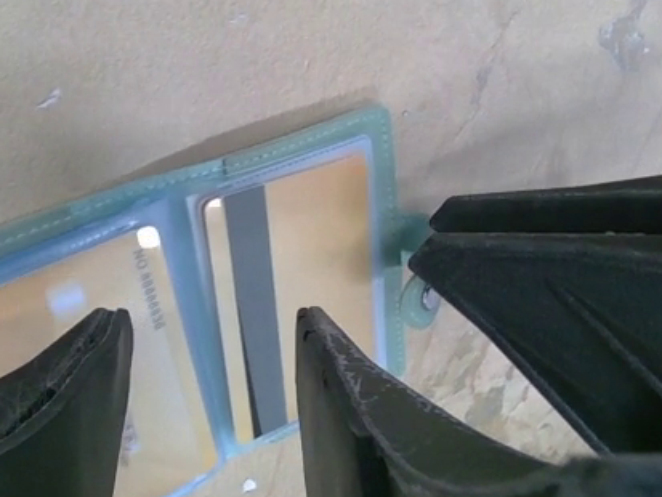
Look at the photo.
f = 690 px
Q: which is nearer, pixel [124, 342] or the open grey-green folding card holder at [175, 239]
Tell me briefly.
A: Pixel [124, 342].
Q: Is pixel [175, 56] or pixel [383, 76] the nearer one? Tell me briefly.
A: Pixel [175, 56], it seems.
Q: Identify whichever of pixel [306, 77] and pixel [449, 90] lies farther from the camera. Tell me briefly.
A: Pixel [449, 90], I'd say.
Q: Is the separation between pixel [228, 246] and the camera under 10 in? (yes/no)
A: Yes.
